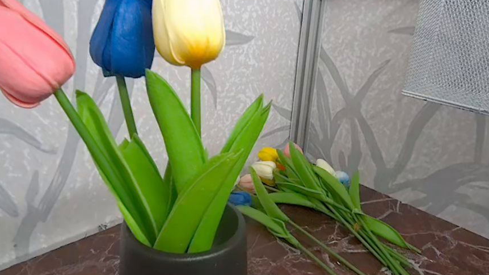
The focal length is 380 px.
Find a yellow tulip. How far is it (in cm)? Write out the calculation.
Location: (186, 11)
Opposite edges: (152, 18), (221, 10)
Apparent size = √((221 - 152)² + (18 - 10)²) = 69 px
Actual size ≈ 3.3 cm
Distance = focal length × actual size / apparent size = 380 × 3.3 / 69 = 18.2 cm
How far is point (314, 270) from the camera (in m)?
0.531
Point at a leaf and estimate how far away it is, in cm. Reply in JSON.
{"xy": [186, 153], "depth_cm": 21.1}
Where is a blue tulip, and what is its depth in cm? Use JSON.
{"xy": [122, 39], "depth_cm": 19.3}
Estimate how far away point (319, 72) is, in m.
0.849
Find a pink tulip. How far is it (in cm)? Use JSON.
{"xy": [24, 53], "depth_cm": 17.1}
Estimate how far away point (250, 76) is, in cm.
77.1
